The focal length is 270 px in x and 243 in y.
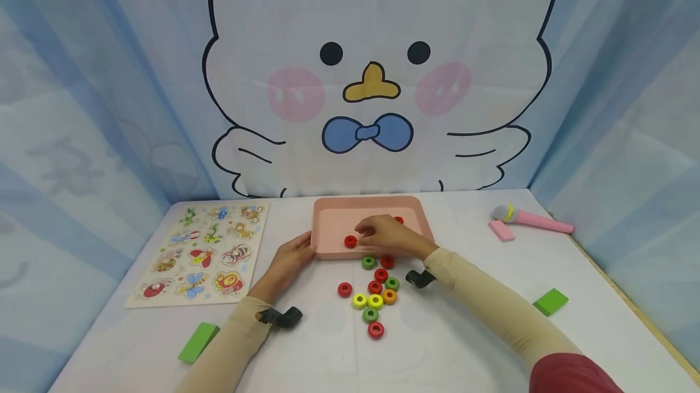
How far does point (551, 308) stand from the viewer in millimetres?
487

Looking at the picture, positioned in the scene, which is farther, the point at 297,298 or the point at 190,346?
the point at 297,298

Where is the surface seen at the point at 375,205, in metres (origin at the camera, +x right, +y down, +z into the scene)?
(0.068, 0.020, 0.663)

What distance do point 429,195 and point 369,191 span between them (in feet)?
0.55

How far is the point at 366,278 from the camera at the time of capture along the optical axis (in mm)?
545

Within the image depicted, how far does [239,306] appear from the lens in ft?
1.43

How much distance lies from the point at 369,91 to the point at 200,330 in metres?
0.58

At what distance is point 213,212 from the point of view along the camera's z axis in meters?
0.68

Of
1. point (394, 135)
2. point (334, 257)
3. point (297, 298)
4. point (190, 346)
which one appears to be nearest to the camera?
point (190, 346)

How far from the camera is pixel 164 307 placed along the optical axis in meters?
0.49

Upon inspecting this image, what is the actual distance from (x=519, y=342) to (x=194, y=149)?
28.16 inches

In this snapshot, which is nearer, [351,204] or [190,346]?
[190,346]

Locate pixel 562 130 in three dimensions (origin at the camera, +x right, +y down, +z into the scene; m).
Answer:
(0.514, -0.182, 0.635)

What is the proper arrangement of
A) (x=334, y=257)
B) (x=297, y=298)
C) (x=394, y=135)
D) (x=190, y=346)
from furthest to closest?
1. (x=394, y=135)
2. (x=334, y=257)
3. (x=297, y=298)
4. (x=190, y=346)

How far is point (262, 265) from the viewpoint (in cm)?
56.6

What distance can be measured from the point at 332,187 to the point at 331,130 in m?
0.19

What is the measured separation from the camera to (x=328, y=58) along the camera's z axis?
1.568 feet

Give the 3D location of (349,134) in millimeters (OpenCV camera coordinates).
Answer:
(4, -165, 614)

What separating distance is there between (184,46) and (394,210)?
0.55 m

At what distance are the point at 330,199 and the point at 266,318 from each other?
0.32 metres

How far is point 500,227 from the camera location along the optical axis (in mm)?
635

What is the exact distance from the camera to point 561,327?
18.17 inches

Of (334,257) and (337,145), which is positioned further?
(337,145)
